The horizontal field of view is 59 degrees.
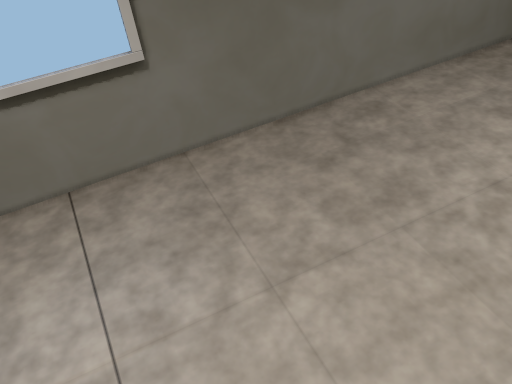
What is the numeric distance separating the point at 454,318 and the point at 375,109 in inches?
53.01

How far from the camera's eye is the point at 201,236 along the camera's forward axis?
1.907m

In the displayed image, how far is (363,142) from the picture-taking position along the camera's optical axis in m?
2.306

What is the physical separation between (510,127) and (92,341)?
2169mm

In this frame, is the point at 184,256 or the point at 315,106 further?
the point at 315,106

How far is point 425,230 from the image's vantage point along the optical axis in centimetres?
182.2

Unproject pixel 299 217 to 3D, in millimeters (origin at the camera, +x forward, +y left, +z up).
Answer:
(1941, -187, -110)

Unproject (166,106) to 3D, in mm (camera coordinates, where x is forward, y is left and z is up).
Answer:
(2183, 433, 414)

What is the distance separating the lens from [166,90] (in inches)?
84.09

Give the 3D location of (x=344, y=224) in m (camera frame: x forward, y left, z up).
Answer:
(1.886, -0.370, -0.136)

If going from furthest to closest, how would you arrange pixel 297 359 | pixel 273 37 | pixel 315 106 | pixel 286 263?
pixel 315 106 > pixel 273 37 > pixel 286 263 > pixel 297 359

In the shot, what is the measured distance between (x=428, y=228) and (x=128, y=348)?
123.2cm

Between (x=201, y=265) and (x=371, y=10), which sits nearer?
(x=201, y=265)

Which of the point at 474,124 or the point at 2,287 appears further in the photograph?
the point at 474,124

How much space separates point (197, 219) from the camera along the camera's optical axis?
78.24 inches

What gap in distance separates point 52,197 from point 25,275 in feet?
1.568

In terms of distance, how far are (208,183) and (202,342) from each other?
0.843 metres

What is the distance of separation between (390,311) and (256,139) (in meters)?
1.192

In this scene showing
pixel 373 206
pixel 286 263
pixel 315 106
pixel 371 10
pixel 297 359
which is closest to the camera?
pixel 297 359

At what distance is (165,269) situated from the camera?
1.788 m

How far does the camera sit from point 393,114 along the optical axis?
8.121 feet

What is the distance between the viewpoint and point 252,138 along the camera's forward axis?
2.421 meters

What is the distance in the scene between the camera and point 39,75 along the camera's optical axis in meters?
1.836
